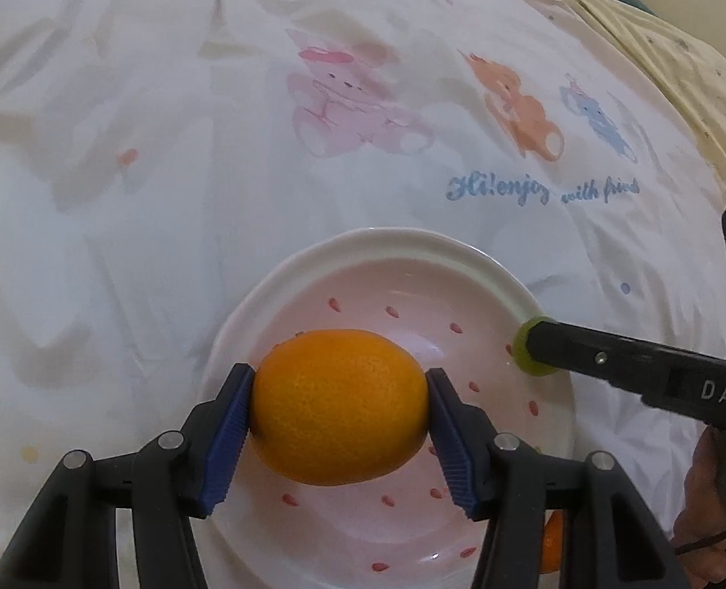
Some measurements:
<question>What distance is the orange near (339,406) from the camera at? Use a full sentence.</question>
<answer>The depth of the orange near (339,406) is 9.2 centimeters.</answer>
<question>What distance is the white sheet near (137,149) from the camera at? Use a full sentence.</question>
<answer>The depth of the white sheet near (137,149) is 15.6 centimeters.</answer>
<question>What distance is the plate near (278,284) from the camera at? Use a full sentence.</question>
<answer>The depth of the plate near (278,284) is 15.1 centimeters.</answer>
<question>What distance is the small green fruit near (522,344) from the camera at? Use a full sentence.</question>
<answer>The depth of the small green fruit near (522,344) is 15.8 centimeters.</answer>
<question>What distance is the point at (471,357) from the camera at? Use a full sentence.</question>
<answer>The depth of the point at (471,357) is 19.1 centimeters.</answer>
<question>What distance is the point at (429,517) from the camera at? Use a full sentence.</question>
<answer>The depth of the point at (429,517) is 15.4 centimeters.</answer>
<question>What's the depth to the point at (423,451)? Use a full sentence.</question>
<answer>The depth at the point at (423,451) is 16.8 centimeters.</answer>
